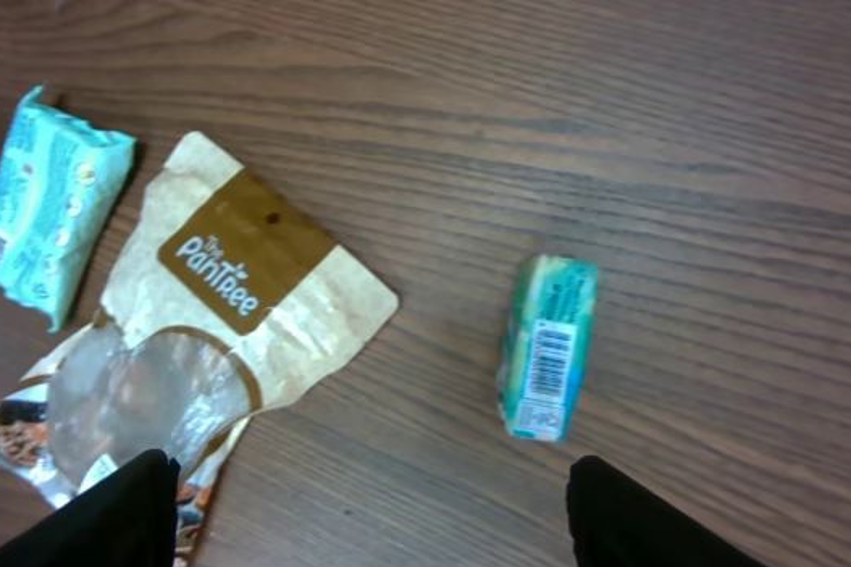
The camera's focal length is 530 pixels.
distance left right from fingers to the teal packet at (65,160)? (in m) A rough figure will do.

Left 0.18 m.

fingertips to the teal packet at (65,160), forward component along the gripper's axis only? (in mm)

217 mm.

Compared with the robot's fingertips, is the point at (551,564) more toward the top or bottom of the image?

Bottom.

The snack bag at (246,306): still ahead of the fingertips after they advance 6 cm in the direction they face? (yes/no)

Yes.

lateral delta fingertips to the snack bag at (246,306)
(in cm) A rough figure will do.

Left 7 cm.

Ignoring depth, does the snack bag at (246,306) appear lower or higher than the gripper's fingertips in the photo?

Higher.

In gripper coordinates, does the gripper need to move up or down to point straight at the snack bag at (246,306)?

Down.

